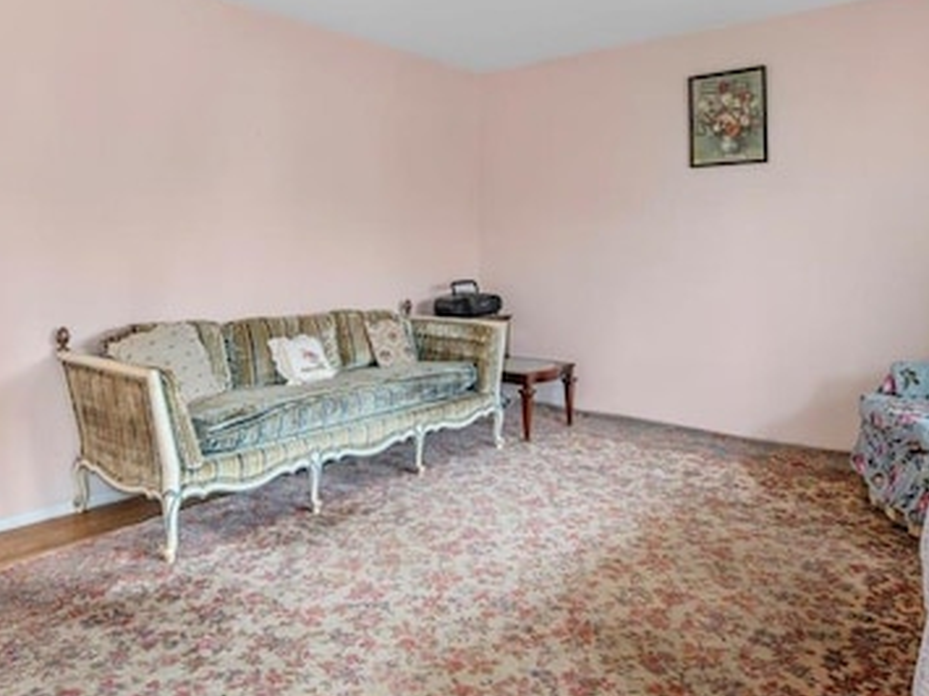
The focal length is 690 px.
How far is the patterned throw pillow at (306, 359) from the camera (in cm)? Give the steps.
Edge pixels: (271, 360), (334, 361)
Actual span ≈ 34.2 cm
Apparent span = √((334 - 271)² + (361 - 360)²) = 63 px
Distance from the camera = focal length · actual span / apparent span = 690 · 34.2 / 63 = 374.6 cm
